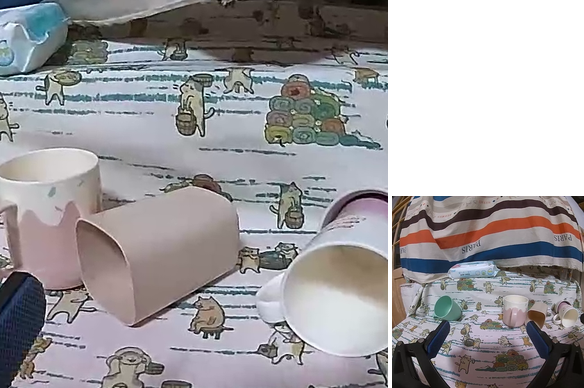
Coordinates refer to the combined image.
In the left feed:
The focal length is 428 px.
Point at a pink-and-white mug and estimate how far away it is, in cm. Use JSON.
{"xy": [45, 215], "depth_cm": 27.3}
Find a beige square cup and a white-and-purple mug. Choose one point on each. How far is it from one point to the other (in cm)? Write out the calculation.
Beige square cup: at (153, 253), depth: about 25.8 cm
White-and-purple mug: at (355, 281), depth: about 25.8 cm
Difference in the image plane: about 13.0 cm
Depth difference = 25.8 - 25.8 = 0.0 cm
Total distance = sqrt(difference in the image plane^2 + depth difference^2) = sqrt(13.0^2 + 0.0^2) = 13.0 cm
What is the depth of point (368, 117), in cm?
37.3
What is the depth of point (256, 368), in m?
0.23
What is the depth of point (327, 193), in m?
0.39
